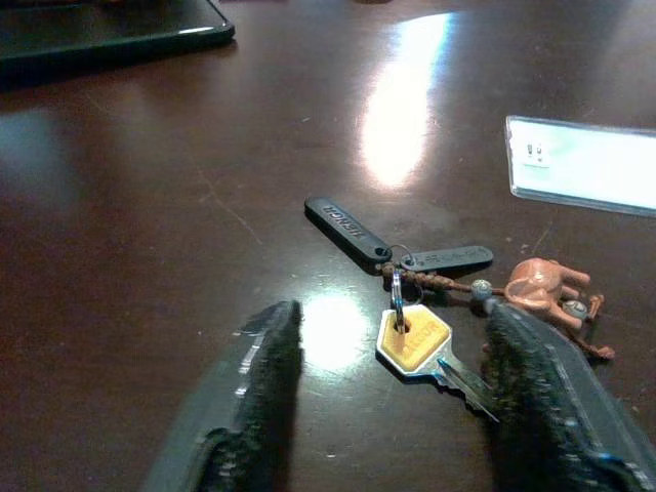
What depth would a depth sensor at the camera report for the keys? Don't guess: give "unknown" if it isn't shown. 12.4 cm
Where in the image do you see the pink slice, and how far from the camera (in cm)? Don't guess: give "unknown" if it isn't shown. unknown
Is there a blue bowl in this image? no
